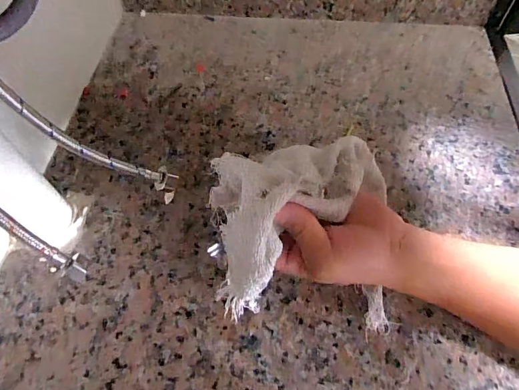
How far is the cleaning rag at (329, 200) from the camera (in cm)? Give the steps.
Edge pixels: (364, 141), (366, 327)
True size ≈ 15.9 cm
Size in the image = √((366 − 364)² + (327 − 141)²) = 186 px
Focal length ≈ 380 px
Depth = focal length × true size ÷ size in the image = 380 × 15.9 ÷ 186 = 32.5 cm
